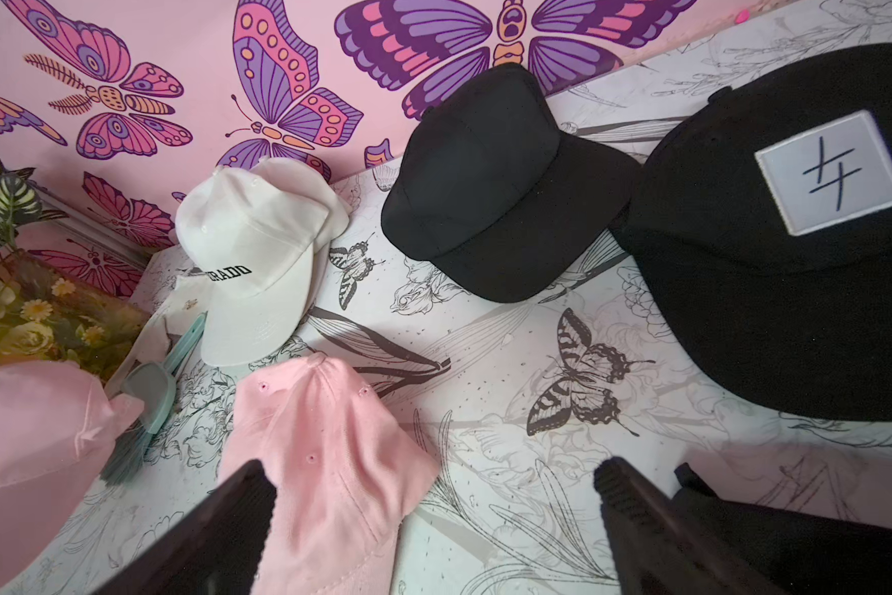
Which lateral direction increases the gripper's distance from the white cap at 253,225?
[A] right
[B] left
A
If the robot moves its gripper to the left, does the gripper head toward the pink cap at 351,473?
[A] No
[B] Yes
B
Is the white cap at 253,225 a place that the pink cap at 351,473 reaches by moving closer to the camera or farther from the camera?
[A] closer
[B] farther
B
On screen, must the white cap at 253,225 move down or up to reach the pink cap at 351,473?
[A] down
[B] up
A
